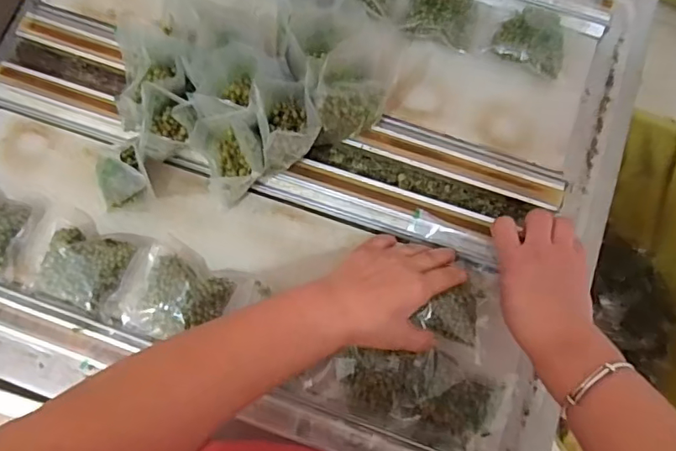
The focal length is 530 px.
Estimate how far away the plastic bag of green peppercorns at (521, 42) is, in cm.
55.5
